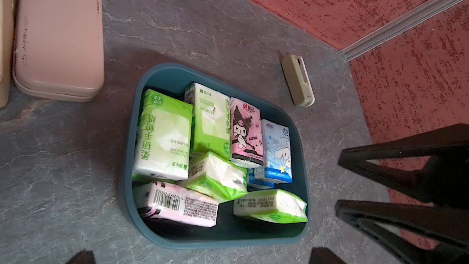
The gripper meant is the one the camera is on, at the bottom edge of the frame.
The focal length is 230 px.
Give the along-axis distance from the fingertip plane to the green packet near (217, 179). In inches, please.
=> About 4 inches, forward only.
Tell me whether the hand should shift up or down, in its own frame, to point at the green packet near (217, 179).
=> It's down in the gripper's frame.
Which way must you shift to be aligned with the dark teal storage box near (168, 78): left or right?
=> Confirmed: left.
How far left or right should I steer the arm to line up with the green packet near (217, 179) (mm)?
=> 14 millimetres right, approximately.
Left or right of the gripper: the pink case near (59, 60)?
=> Going by the photo, left.
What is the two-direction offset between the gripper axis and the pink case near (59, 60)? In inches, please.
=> Go 5 inches left and 2 inches up.
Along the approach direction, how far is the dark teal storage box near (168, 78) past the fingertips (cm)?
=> About 18 centimetres.
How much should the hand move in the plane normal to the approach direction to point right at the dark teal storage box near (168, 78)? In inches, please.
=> Shift 1 inch left and 1 inch up.
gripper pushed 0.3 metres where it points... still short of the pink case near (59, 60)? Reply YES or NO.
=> NO.
